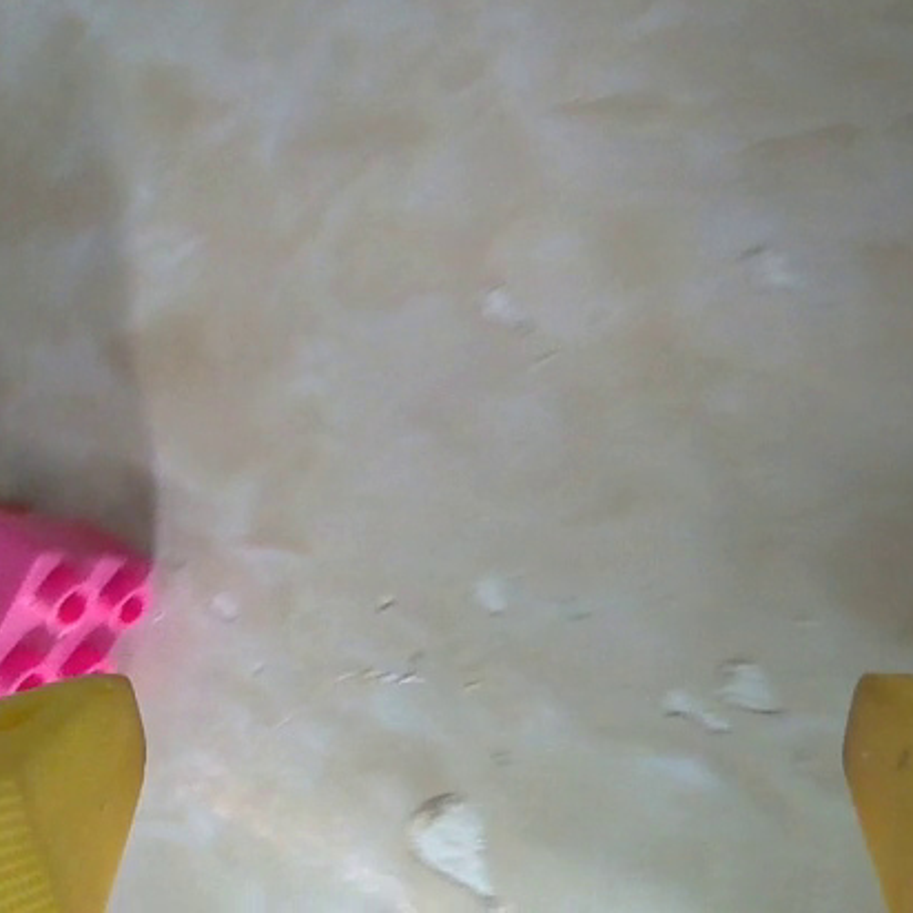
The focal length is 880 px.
Would turning the camera right reduce the error in centring the pink lego @ x=29, y=603?

no

If the gripper moved left, as seen from its wrist camera, would that carry it toward the pink lego @ x=29, y=603?

yes

